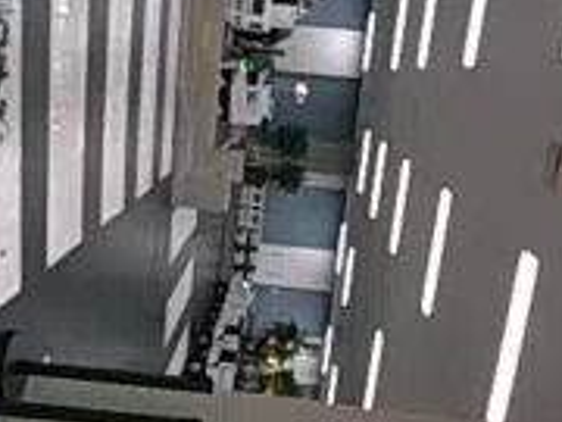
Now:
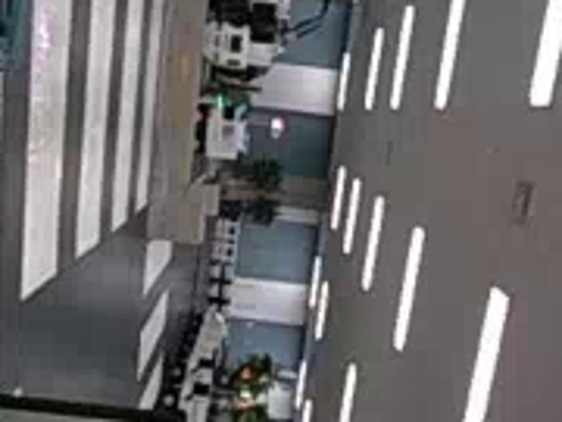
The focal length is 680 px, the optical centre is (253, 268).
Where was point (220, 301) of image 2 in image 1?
[245, 268]
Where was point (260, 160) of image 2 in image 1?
[285, 126]
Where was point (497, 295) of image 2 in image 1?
[527, 258]
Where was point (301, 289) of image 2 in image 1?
[327, 255]
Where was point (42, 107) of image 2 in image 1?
[62, 76]
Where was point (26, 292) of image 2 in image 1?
[52, 260]
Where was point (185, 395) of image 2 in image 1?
[212, 361]
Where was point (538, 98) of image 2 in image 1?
out of view
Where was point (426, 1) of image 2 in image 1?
out of view
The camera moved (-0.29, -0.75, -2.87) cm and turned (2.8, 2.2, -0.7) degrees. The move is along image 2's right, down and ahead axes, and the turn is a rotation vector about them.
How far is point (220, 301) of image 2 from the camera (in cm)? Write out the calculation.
In image 1: (245, 268)
Lens distortion: small
With the camera's turn undone = (245, 268) rotated by (-2.8, -2.2, 0.7) degrees = (219, 301)
Shift in x = 219 − 220 = -1 px, too small to triangulate
Depth ≈ 1517.3 cm
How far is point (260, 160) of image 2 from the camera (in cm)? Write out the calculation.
In image 1: (285, 126)
Lens distortion: small
With the camera's turn undone = (285, 126) rotated by (-2.8, -2.2, 0.7) degrees = (260, 161)
Shift in y = 161 − 160 = 1 px, too small to triangulate
Depth ≈ 1469.2 cm
